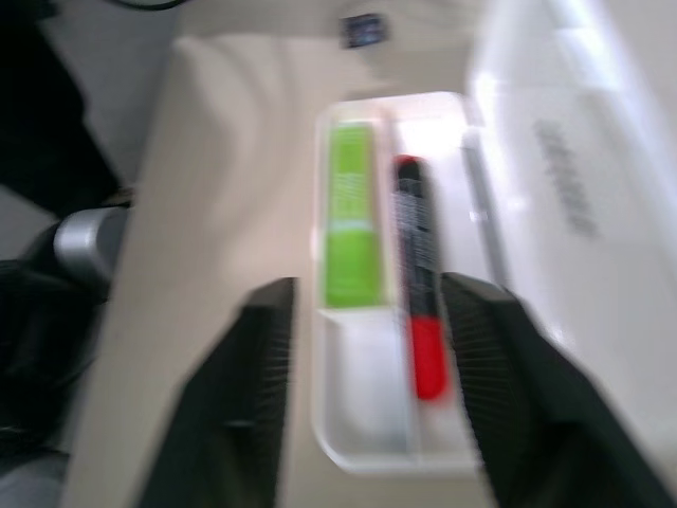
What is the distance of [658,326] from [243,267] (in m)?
0.17

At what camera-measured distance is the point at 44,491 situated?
0.27 m

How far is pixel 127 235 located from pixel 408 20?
0.809ft

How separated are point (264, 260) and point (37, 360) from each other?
0.21m

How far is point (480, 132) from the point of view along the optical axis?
0.721 feet

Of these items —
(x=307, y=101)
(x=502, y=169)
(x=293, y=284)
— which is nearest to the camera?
(x=293, y=284)

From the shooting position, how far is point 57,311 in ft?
1.08

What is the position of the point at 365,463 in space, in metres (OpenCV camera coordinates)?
(0.012, 0.081, 0.161)

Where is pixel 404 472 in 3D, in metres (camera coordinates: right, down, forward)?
(0.027, 0.083, 0.157)

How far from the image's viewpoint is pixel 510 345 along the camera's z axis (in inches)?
2.74

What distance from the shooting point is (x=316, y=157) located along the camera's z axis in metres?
0.25

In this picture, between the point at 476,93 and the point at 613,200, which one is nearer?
the point at 613,200

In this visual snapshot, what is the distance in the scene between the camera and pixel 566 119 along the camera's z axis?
0.14 metres

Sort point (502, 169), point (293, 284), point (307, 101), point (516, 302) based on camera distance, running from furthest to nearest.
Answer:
1. point (307, 101)
2. point (502, 169)
3. point (293, 284)
4. point (516, 302)

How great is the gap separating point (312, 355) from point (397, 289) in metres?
0.05

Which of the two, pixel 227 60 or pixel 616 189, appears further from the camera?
pixel 227 60

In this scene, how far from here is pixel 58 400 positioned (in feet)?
1.02

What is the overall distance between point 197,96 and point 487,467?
293mm

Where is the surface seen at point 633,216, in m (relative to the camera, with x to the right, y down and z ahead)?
(0.078, -0.010, 0.108)

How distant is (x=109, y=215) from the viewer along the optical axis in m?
0.40

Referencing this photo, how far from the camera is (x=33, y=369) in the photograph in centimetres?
29.8

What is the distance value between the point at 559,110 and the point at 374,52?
0.602 ft

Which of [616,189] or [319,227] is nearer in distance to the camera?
[616,189]
